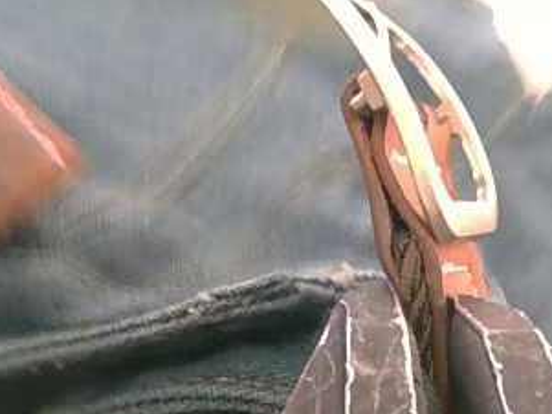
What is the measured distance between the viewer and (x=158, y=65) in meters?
0.263

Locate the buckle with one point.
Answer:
(422, 119)

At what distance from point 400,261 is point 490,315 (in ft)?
0.076

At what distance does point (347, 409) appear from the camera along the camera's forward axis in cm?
6.8

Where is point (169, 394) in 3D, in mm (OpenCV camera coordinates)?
(-19, 34, 132)

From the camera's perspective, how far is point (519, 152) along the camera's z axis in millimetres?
274

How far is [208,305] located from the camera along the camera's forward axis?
0.432 feet

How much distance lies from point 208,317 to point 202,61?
0.524 feet

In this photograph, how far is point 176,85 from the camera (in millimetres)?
257

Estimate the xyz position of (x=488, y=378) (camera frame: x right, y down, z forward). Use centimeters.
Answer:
(2.2, 1.8, 7.1)

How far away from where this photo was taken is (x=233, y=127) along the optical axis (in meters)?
0.245

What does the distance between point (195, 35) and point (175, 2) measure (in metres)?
0.024

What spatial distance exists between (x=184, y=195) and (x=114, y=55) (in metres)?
0.077

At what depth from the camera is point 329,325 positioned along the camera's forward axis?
81mm

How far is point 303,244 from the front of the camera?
0.677 ft
